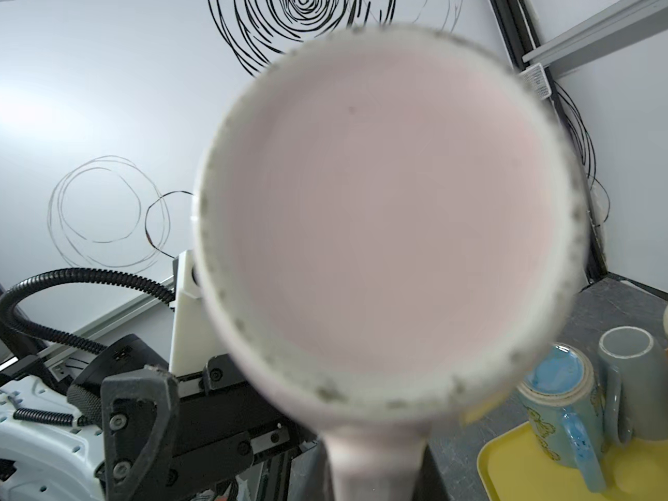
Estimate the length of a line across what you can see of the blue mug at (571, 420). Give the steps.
Physical span ≈ 7.8 cm
Endpoints: (535, 433), (603, 409)
Span in the image = √((603 − 535)² + (433 − 409)²) = 72 px
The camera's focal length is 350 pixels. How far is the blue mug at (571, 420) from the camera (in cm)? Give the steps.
Depth = focal length × physical span ÷ span in the image = 350 × 7.8 ÷ 72 = 37.9 cm
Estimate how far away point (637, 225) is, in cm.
61.7
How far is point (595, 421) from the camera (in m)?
0.376
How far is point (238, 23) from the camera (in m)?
0.585
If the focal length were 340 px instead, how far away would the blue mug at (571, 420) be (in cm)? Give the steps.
Depth = focal length × physical span ÷ span in the image = 340 × 7.8 ÷ 72 = 36.8 cm
